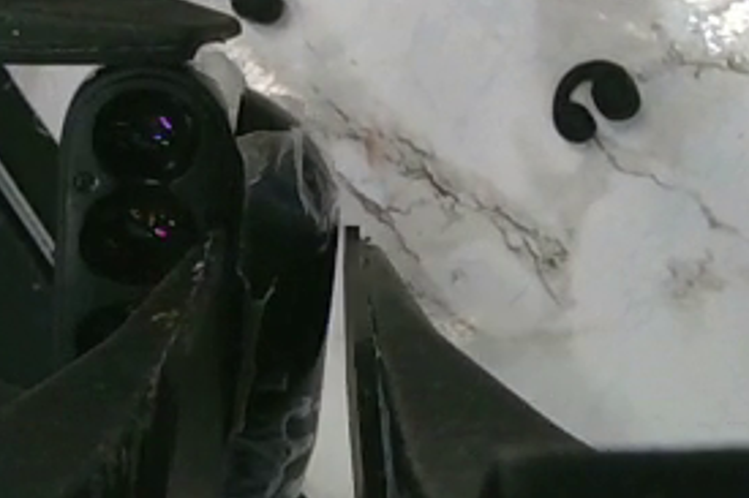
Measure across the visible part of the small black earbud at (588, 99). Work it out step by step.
Physical span ≈ 2.6 cm
Opposite edges: (554, 118), (631, 77)
Apparent span = sqrt((631 - 554)^2 + (118 - 77)^2) = 87 px
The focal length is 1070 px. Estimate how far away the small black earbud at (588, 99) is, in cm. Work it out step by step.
Depth = focal length * physical span / apparent span = 1070 * 2.6 / 87 = 32.0 cm
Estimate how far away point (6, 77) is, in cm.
40.7
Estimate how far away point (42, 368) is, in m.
0.39
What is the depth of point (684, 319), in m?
0.31
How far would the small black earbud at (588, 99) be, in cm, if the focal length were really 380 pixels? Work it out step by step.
Depth = focal length * physical span / apparent span = 380 * 2.6 / 87 = 11.4 cm
